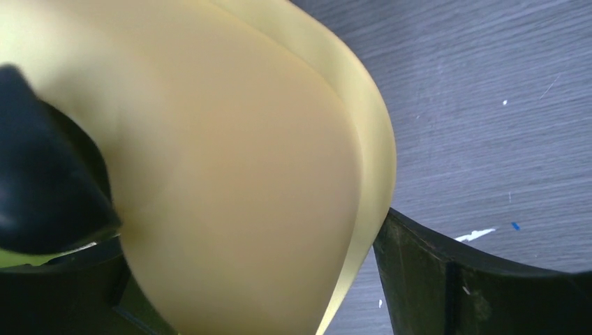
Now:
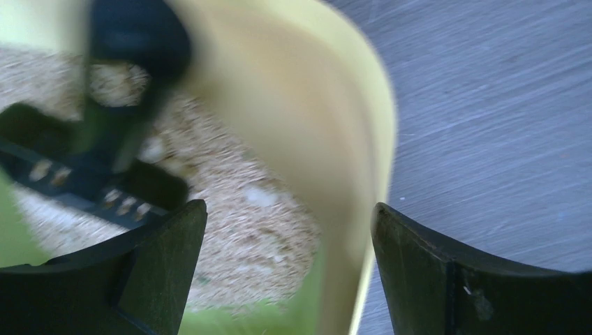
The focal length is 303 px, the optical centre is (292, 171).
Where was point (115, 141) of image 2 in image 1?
out of view
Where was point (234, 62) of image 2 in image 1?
out of view
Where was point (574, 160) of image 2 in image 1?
out of view
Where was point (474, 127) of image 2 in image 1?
out of view
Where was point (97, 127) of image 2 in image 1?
out of view
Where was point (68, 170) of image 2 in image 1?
out of view
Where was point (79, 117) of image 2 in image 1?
out of view
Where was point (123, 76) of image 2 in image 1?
out of view
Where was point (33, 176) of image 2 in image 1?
out of view
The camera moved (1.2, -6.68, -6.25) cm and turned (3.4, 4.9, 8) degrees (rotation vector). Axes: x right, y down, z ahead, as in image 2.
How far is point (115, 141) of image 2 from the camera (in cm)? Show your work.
In image 1: out of view, so can't triangulate
Depth: about 18.9 cm
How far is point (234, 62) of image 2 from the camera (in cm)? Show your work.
In image 1: out of view, so can't triangulate
Depth: about 20.4 cm
